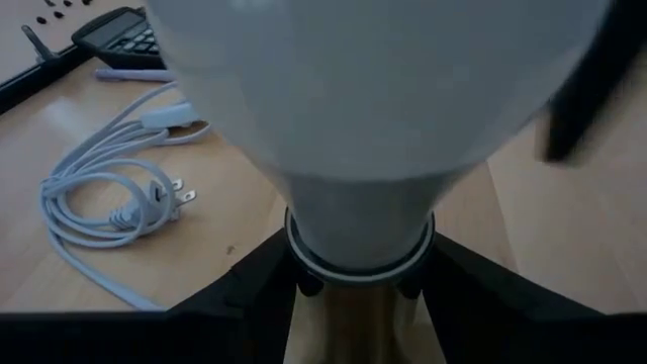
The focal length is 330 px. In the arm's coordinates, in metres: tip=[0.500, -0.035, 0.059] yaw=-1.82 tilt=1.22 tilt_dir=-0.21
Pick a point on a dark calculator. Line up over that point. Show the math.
Dark calculator: at (117, 36)
Spot straight below the gripper: (360, 315)
Gap right in the image ~ -0.259 m
Gap up in the image ~ 0.332 m
Image right, in the arm's axes = (cos(yaw), sin(yaw)) = (cos(-1.82), sin(-1.82)) = (-0.247, -0.969)
Image up, in the arm's axes = (-sin(yaw), cos(yaw)) = (0.969, -0.247)
Move = gap right * image right + gap up * image up = -0.259 * (-0.247, -0.969) + 0.332 * (0.969, -0.247) = (0.386, 0.169) m
New position = tip + move = (0.500, -0.035) + (0.386, 0.169) = (0.886, 0.134) m
Length of the move = sqrt(0.386**2 + 0.169**2) = 0.421 m
Lined up before the move (within 0.02 m)? 0.421 >= 0.02, so no
